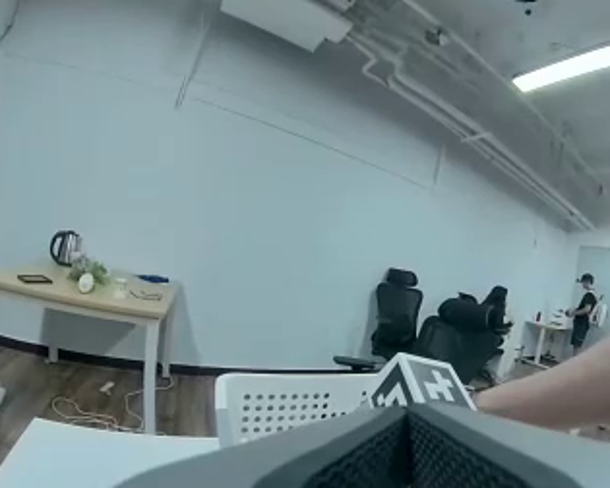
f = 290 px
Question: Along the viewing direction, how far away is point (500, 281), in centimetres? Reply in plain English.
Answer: The range from the camera to point (500, 281) is 362.7 cm.

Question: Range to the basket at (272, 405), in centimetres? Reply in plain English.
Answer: The estimated depth of the basket at (272, 405) from the camera is 38.6 cm.

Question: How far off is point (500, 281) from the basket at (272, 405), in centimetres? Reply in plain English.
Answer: Measured in 3D, the distance from the basket at (272, 405) to point (500, 281) is 435.8 cm.

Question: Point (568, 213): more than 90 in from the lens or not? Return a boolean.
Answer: True

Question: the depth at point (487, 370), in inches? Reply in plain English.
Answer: Relative to the camera, point (487, 370) sits at a depth of 114.7 in.

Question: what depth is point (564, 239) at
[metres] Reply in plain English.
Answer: Point (564, 239) sits 4.324 m from the camera.

